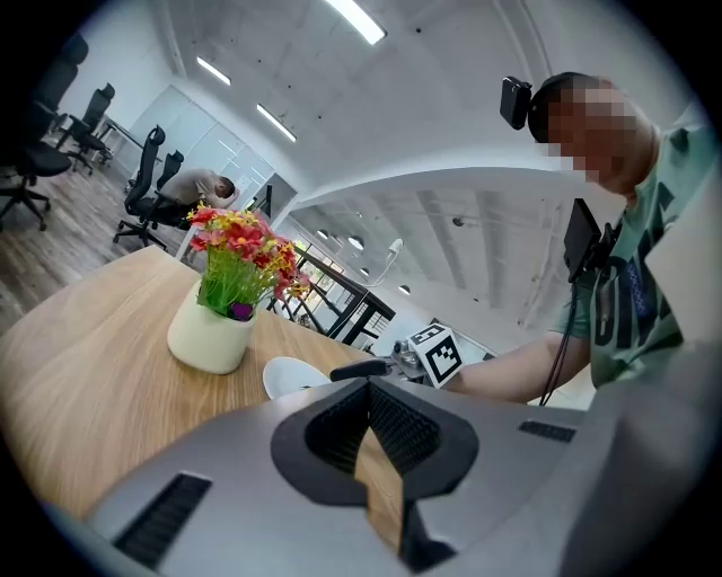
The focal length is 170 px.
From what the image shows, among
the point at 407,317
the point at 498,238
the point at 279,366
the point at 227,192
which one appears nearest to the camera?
the point at 279,366

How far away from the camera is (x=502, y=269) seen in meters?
3.356

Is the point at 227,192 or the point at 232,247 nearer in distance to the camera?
the point at 232,247

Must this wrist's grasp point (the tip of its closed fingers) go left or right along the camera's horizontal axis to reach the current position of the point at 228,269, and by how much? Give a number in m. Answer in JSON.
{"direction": "left", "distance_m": 0.139}

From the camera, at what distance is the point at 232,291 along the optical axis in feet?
0.502

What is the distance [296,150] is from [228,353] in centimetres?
568.1

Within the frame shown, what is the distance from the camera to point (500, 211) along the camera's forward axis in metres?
2.305

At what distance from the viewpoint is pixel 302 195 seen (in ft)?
14.559

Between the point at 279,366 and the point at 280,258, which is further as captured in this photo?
the point at 279,366

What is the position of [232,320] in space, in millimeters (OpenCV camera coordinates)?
(-144, 33, 158)

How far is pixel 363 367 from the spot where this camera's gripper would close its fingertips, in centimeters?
17.3

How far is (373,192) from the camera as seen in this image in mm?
1997

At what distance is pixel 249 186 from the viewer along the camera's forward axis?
3441 mm

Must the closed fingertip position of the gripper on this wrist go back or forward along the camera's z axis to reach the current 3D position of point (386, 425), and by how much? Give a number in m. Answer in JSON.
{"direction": "back", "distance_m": 0.029}

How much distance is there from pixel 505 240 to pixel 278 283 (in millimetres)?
3927

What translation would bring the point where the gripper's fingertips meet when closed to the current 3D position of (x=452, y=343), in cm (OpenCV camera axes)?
(12.2, 2.4, 11.7)

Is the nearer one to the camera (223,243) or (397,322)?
(223,243)

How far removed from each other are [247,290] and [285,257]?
66 mm

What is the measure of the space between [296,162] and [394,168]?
12.805 ft

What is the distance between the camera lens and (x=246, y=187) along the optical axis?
11.147 feet

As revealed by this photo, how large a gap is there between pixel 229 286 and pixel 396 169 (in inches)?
80.74

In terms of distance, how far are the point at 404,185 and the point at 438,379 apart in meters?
1.825

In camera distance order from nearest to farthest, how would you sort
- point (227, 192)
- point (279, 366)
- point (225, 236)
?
point (225, 236) → point (279, 366) → point (227, 192)

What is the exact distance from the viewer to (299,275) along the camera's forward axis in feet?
0.764

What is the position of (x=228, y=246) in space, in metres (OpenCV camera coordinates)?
(-0.119, -0.039, 0.124)

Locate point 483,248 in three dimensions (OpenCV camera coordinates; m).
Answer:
(2.707, -0.954, 3.347)

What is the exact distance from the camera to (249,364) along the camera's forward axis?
21.7cm
